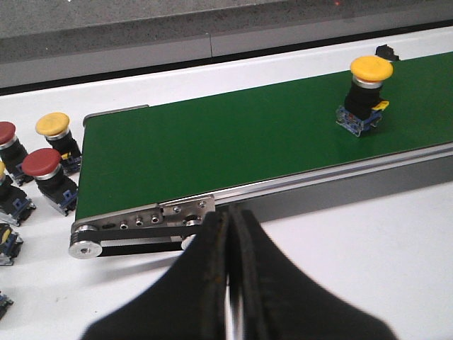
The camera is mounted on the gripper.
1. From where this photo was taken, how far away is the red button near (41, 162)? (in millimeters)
around 364mm
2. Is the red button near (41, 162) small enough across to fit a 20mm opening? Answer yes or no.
no
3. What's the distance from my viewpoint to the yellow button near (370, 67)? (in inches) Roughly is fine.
around 13in
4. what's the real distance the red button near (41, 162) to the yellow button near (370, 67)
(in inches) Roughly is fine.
around 13in
